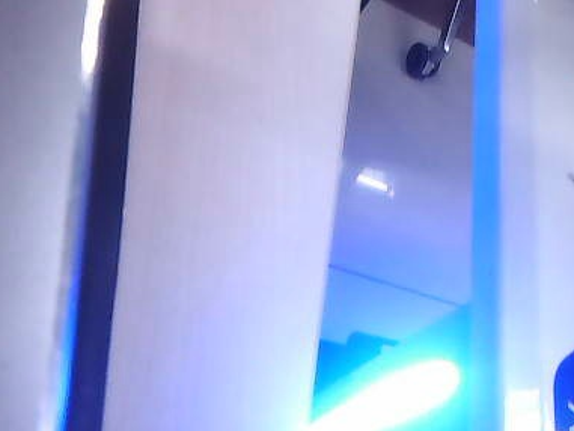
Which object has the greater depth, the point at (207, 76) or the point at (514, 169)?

The point at (514, 169)

